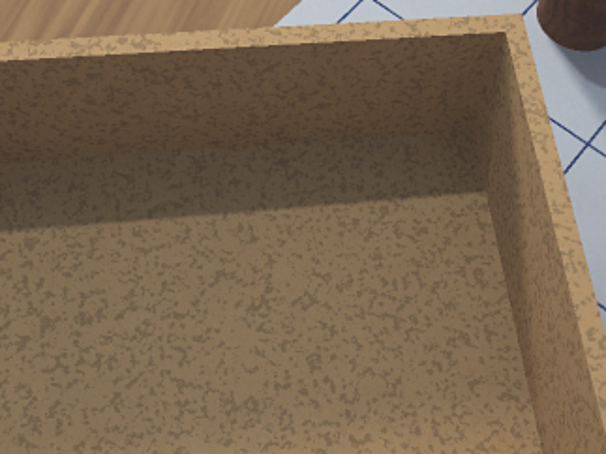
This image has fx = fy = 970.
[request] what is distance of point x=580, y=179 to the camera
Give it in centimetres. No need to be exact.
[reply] 36 cm.
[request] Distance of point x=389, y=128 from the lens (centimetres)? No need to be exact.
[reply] 35 cm.
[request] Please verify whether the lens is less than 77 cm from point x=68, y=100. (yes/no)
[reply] Yes.
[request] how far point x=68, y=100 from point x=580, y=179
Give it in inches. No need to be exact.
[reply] 7 in.
